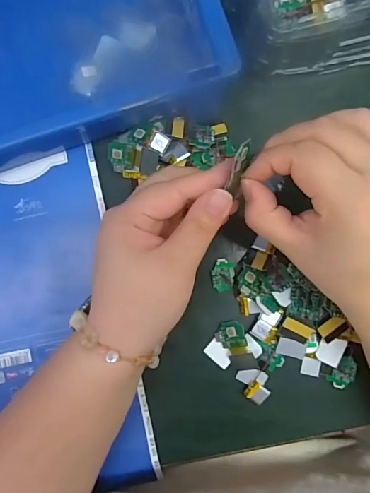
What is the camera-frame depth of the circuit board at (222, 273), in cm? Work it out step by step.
Opposite edges: (222, 258), (222, 292)
Real span parallel to the image plane ≈ 2.7 cm
Span in the image = 292 − 258 = 34 px
Focal length ≈ 410 px
Distance = focal length × real span ÷ span in the image = 410 × 2.7 ÷ 34 = 32.6 cm
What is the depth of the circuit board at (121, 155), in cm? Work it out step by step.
Opposite edges: (118, 140), (118, 171)
Real span parallel to the image plane ≈ 2.4 cm
Span in the image = 171 − 140 = 31 px
Distance = focal length × real span ÷ span in the image = 410 × 2.4 ÷ 31 = 31.7 cm
